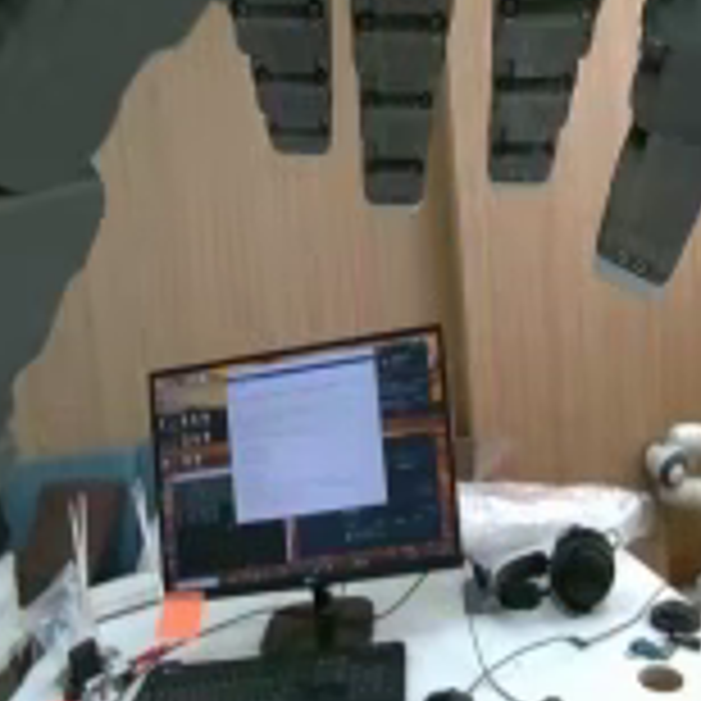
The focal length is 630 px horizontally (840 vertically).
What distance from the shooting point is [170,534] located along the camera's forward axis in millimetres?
1110

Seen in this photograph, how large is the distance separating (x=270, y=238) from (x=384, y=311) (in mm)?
528

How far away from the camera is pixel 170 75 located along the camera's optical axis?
102.95 inches

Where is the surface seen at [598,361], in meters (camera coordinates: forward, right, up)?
(2.540, 1.018, -0.037)

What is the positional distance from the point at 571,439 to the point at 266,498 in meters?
1.783

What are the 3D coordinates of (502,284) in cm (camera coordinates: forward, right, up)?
(249.8, 60.9, 19.6)

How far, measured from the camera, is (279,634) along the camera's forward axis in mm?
1084

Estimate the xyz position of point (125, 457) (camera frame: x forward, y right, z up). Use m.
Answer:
(2.511, -0.907, -0.327)

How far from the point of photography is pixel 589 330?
2534mm

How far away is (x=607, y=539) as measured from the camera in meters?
1.049

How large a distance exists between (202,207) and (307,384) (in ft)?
5.542

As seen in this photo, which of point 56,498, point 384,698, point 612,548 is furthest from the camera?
point 56,498

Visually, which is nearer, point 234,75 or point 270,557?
point 270,557

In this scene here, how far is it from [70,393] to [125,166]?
2.455ft

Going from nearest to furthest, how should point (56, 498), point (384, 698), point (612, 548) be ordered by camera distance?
point (384, 698) → point (612, 548) → point (56, 498)

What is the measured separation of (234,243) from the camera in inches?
103.55

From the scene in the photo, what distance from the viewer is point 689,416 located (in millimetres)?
2599

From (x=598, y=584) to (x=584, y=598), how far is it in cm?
2.8

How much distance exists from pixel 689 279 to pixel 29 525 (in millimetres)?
2806

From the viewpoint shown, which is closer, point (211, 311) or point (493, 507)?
point (493, 507)

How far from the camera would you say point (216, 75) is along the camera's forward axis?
261.9cm

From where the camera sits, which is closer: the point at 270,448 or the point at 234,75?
the point at 270,448

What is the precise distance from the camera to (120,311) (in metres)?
2.619
